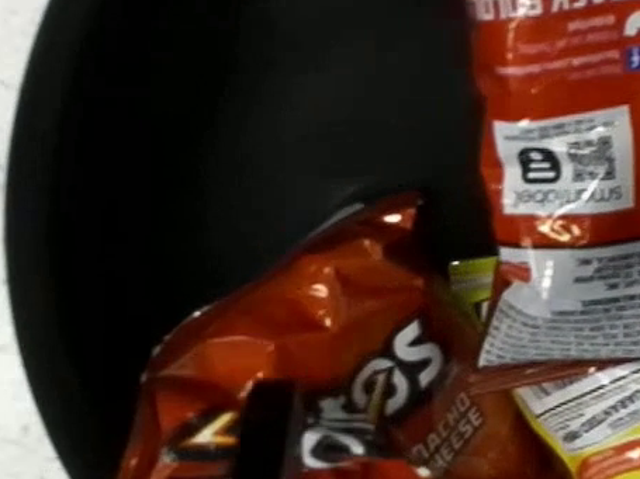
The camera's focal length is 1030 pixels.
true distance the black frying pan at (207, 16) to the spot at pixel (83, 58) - 5 cm
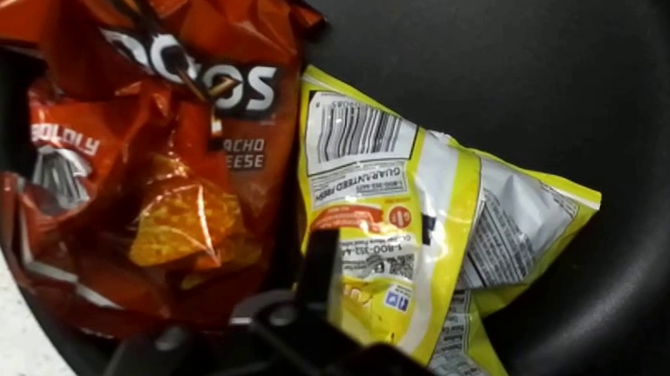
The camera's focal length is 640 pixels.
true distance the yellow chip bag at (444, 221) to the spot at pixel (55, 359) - 18 cm
